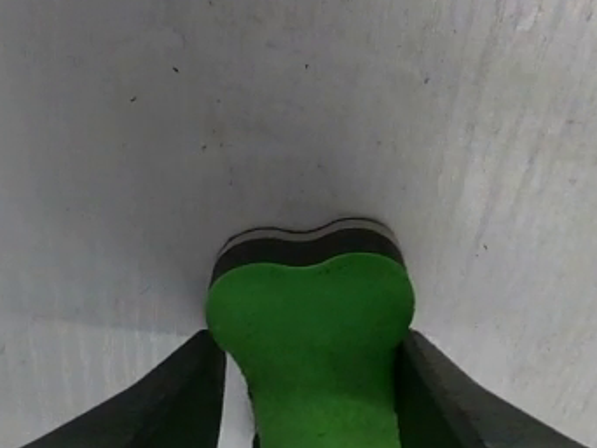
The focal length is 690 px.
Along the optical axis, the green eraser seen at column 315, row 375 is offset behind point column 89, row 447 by five centimetres.
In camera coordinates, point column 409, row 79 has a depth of thirteen centimetres.
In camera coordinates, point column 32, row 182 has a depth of fourteen centimetres.
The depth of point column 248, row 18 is twelve centimetres.
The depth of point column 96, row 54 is thirteen centimetres.
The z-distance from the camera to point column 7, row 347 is sixteen centimetres.
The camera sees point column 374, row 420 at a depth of fourteen centimetres.
